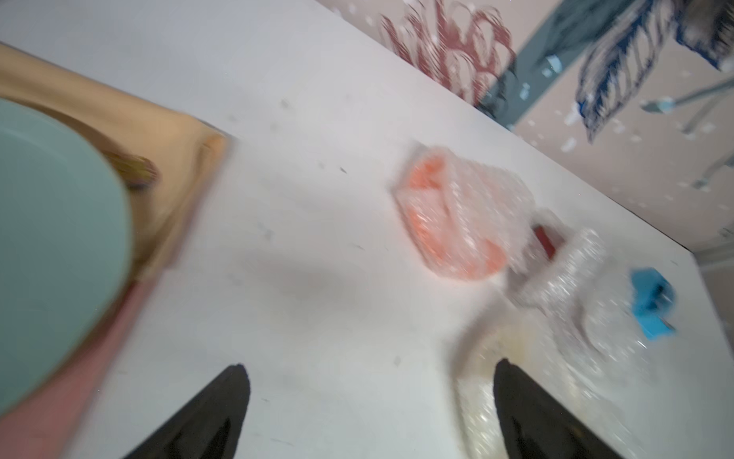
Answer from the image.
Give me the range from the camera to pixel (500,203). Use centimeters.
30.8
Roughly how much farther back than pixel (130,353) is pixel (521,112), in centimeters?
29.2
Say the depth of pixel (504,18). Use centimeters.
37.7
